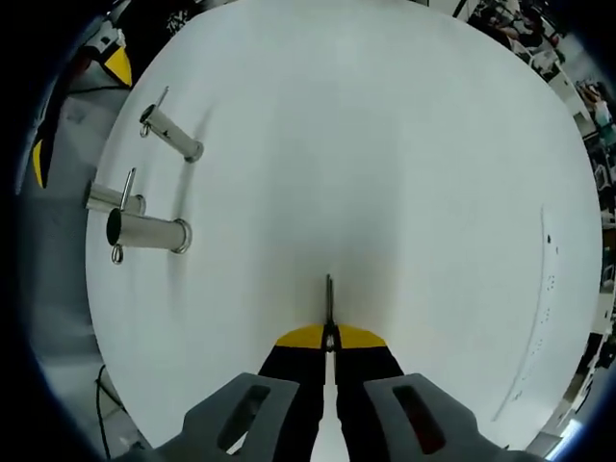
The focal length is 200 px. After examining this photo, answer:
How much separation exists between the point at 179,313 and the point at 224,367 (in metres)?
0.055

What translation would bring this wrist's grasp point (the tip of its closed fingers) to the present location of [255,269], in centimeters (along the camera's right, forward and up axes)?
(-4.6, 0.0, 4.0)

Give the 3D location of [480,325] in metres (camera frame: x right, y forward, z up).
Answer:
(0.135, 0.120, -0.076)

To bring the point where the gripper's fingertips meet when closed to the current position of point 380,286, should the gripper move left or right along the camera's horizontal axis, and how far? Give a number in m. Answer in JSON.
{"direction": "right", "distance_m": 0.034}

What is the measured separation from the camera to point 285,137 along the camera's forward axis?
0.133 metres

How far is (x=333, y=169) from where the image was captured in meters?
0.130

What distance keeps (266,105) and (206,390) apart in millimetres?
246

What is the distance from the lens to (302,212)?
0.128 meters

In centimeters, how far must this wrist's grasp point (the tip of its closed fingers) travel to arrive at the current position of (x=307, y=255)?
5.1

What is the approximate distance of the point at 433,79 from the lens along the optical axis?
0.451 feet

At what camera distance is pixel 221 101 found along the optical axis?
5.40 inches

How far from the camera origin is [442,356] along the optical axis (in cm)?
11.9

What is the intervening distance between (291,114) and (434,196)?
12.2 centimetres

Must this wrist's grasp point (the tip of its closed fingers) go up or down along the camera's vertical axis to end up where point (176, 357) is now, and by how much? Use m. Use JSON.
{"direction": "down", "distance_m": 0.044}

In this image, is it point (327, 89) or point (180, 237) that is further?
point (327, 89)

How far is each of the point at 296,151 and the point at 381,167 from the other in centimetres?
5.9

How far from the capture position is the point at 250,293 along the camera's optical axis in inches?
4.90

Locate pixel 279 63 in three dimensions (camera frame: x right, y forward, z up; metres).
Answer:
(-0.039, 0.140, 0.165)

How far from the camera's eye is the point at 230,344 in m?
0.122

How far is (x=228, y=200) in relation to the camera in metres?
0.129

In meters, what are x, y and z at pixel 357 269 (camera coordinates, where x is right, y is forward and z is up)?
(0.023, 0.125, -0.021)

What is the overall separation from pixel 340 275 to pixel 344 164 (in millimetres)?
73

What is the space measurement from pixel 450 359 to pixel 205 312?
195 millimetres
